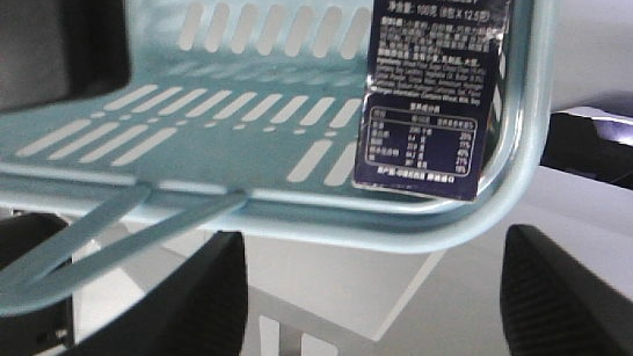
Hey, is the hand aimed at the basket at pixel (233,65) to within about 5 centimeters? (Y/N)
N
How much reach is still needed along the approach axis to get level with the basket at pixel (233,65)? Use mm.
About 247 millimeters
